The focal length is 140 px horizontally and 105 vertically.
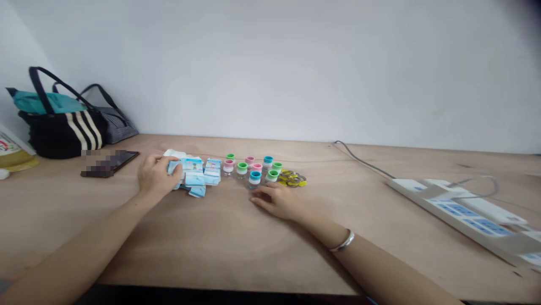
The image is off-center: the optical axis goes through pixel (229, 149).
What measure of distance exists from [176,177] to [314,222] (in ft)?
0.937

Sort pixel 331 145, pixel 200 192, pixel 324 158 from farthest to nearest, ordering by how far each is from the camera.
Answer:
pixel 331 145 → pixel 324 158 → pixel 200 192

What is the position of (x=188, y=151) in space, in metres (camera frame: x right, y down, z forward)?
(-0.161, 0.011, 0.532)

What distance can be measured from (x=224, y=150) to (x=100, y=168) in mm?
401

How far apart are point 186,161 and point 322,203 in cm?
38.4

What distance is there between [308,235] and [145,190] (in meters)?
0.330

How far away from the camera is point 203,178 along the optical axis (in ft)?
1.097

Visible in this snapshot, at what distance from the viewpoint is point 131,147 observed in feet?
1.767

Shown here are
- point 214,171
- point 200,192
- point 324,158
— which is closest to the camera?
point 200,192

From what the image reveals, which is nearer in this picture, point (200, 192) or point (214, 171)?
point (200, 192)

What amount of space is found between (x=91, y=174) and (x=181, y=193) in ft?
0.948

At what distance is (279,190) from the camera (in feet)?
0.946

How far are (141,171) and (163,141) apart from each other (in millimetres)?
352

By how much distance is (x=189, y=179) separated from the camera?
0.320 metres

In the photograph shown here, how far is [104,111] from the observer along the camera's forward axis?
534 mm

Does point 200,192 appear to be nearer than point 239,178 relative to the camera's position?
Yes

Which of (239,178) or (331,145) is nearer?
(239,178)

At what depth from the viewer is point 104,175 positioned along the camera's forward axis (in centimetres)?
39.1

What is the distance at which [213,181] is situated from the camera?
1.116ft

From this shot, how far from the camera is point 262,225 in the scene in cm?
27.3

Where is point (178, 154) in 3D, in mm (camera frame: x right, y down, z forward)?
(-157, 20, 417)

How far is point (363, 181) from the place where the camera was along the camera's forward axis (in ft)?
1.392

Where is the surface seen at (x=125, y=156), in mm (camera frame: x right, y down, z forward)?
(-364, 34, 476)
